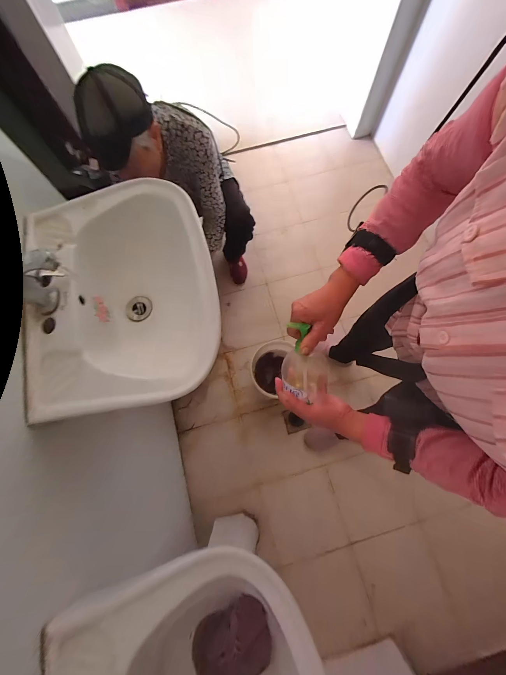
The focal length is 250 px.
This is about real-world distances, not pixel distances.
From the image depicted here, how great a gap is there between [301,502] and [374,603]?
454 millimetres

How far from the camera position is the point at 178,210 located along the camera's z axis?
1.868 feet

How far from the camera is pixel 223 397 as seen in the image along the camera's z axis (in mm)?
1227

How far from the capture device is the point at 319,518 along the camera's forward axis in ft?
3.496

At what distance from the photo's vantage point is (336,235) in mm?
1470

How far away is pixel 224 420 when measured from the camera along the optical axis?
1.204 m

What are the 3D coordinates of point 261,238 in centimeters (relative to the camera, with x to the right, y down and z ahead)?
(5.0, -56.1, 145.0)

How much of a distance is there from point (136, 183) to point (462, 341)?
67.9 cm

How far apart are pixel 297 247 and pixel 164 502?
54.82 inches

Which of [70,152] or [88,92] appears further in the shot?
[70,152]

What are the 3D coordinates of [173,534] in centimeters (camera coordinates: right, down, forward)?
(-29.7, 73.2, 94.8)

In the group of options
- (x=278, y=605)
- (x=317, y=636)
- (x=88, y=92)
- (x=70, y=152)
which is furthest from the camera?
(x=70, y=152)

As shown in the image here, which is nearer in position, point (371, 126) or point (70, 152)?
point (70, 152)

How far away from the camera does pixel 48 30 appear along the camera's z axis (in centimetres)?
91.9

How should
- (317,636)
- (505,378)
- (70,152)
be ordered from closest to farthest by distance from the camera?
(505,378) < (317,636) < (70,152)

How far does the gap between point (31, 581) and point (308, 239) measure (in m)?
1.714

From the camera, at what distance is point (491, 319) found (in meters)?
0.198

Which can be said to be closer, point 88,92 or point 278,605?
point 278,605

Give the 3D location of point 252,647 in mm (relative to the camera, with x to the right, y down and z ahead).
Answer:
(-2, 498, 410)

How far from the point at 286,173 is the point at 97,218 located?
1.396m

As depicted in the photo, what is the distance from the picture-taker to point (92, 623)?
37.5cm

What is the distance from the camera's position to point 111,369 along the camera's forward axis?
468mm

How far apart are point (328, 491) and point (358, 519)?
147 millimetres
